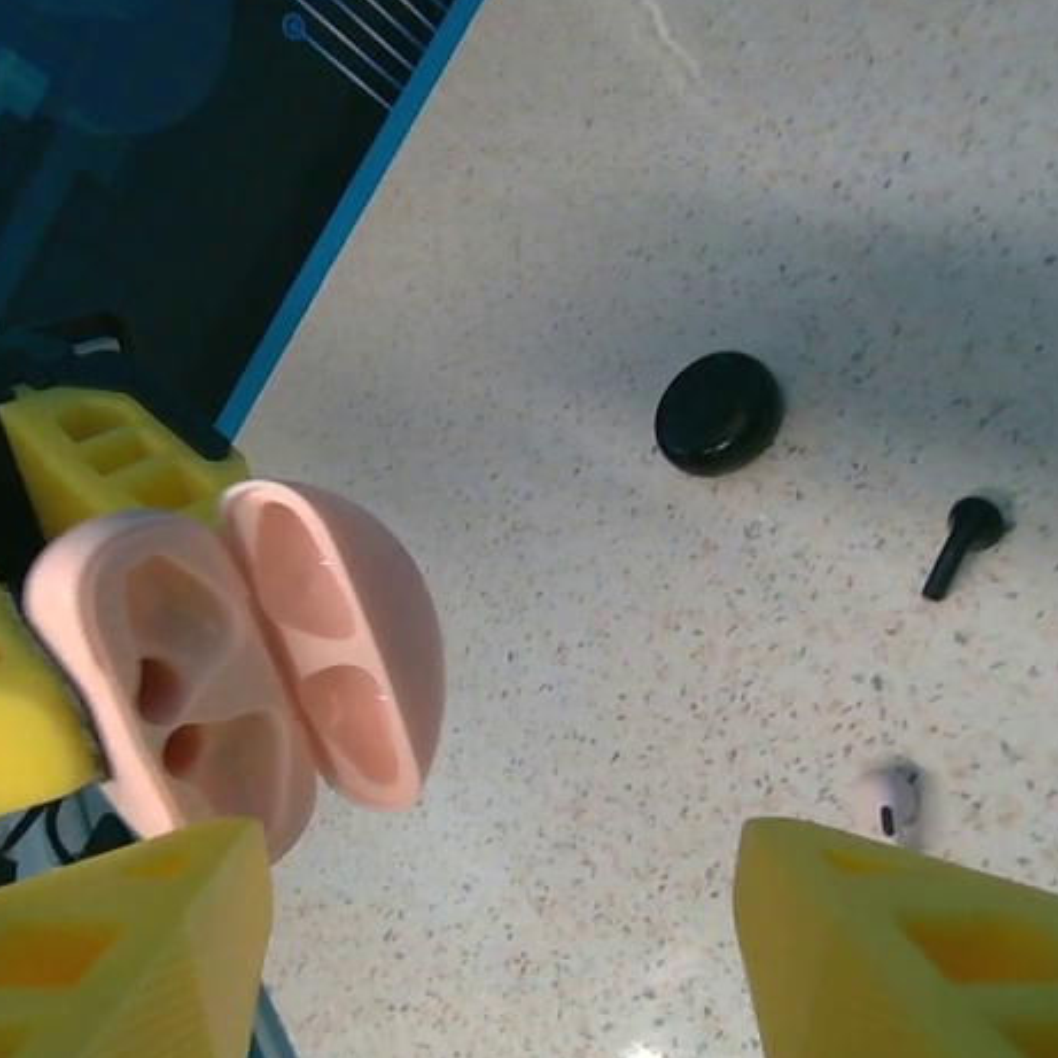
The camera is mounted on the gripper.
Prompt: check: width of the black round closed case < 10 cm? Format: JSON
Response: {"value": true}

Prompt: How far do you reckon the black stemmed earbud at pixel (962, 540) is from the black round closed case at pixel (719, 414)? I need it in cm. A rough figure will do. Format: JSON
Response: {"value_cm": 10}

